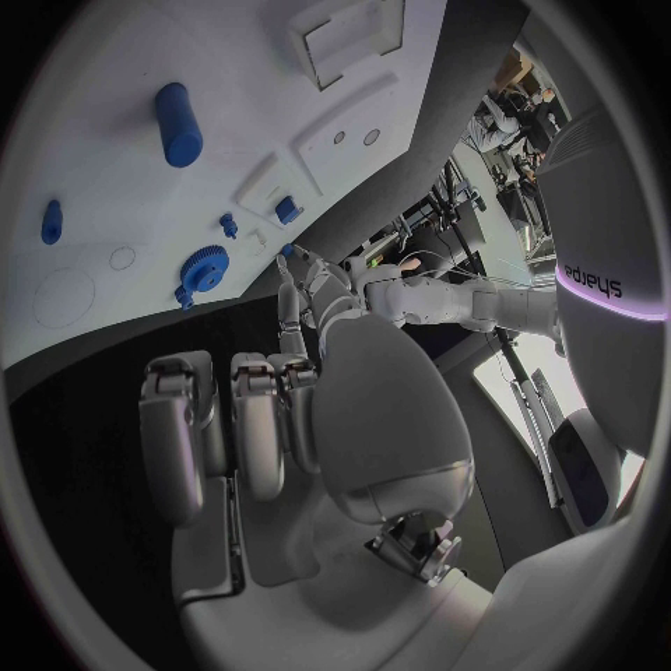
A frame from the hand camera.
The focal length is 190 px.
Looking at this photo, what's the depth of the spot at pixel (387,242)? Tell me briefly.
It's about 164.3 centimeters away.
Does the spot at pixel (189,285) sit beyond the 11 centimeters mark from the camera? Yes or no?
Yes.
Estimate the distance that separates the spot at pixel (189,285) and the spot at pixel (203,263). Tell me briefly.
That's roughly 3.2 centimeters.
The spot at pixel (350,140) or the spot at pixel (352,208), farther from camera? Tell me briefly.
It's the spot at pixel (352,208).
